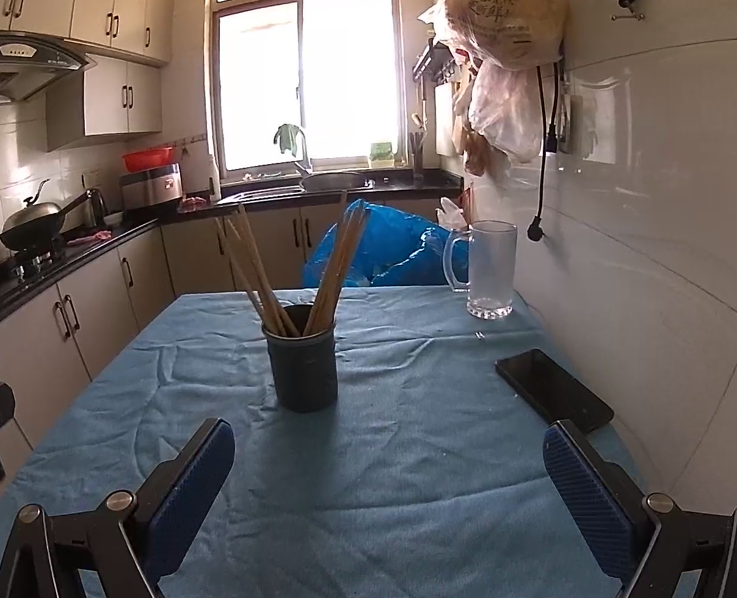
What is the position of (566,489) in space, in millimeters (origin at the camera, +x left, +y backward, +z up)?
(-55, -85, -54)

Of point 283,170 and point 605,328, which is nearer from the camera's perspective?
point 605,328

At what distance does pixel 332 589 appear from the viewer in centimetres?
21.3

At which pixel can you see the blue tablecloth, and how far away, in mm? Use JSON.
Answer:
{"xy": [395, 471], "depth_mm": 325}

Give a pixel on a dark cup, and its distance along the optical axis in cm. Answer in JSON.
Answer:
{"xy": [302, 364], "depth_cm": 38.3}

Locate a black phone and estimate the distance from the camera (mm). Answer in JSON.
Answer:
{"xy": [554, 389], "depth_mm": 402}

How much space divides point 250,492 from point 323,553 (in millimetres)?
97

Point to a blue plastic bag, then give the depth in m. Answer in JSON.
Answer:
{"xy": [389, 251], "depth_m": 1.008}

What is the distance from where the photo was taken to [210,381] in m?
0.47

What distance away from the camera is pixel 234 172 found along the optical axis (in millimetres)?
2149

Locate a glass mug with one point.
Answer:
[490,270]

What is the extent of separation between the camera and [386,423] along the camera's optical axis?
38.8 centimetres

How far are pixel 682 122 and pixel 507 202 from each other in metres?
0.70

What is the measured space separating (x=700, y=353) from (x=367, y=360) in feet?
1.45

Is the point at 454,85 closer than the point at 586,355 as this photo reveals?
No

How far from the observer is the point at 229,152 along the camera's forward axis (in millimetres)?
2108

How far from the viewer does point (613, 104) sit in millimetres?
443

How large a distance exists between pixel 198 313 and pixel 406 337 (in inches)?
15.77

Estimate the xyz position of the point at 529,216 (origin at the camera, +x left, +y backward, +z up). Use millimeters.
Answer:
(-394, -854, 207)

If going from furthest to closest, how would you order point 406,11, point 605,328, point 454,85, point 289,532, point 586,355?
point 406,11, point 454,85, point 586,355, point 605,328, point 289,532

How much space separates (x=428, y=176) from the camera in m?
1.97

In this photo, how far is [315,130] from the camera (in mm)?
2055
